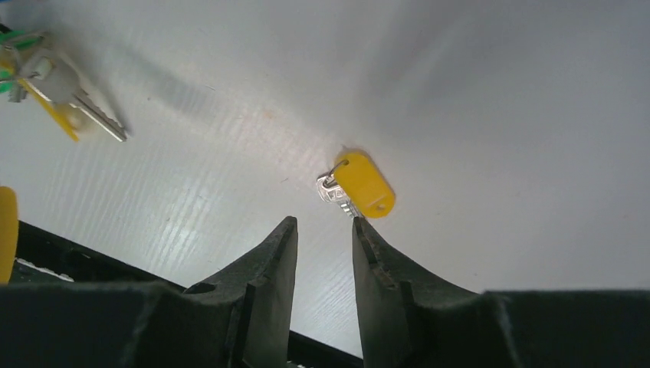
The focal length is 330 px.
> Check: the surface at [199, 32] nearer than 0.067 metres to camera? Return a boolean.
False
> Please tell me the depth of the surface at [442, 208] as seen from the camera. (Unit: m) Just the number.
0.204
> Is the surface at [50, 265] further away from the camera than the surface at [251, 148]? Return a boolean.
True
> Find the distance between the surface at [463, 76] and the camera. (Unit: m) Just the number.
0.160
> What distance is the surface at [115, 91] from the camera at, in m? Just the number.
0.170
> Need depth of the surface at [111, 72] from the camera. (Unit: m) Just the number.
0.165
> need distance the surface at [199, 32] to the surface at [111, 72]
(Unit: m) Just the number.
0.053
